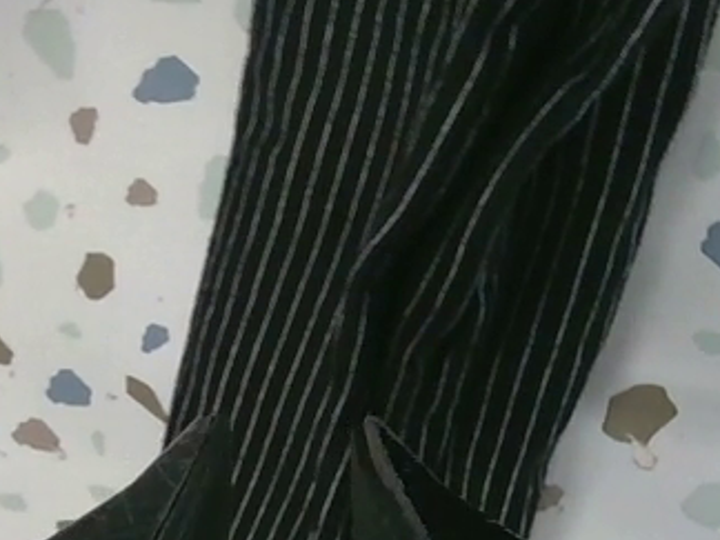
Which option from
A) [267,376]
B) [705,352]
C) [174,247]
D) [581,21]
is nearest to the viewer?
[581,21]

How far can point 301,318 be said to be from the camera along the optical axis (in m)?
0.197

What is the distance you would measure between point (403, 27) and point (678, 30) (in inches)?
1.88

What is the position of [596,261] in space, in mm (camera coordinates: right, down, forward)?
(44, -1, 169)

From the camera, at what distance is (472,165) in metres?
0.166

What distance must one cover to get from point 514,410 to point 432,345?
0.070 feet

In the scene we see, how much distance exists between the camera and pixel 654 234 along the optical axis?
175mm

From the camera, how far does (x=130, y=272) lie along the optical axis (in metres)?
0.235

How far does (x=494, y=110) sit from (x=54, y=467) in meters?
0.189

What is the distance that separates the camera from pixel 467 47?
0.518 ft

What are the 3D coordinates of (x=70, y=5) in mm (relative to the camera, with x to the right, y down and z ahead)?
(-73, -66, 219)

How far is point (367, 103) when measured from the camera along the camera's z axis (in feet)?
0.576

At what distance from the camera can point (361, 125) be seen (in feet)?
0.583

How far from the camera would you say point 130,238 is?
0.759 ft

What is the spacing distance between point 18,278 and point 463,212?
0.489 ft

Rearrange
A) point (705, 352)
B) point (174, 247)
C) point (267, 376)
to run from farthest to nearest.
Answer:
point (174, 247) > point (267, 376) > point (705, 352)

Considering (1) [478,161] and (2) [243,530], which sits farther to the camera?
(2) [243,530]

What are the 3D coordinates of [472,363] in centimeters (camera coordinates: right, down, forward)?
(2.3, 2.0, 18.3)

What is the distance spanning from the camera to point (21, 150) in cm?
23.9

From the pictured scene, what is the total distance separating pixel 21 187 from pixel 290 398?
104 millimetres

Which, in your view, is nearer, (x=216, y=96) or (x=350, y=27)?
(x=350, y=27)

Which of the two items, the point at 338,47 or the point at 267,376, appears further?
the point at 267,376

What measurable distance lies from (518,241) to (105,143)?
0.375ft
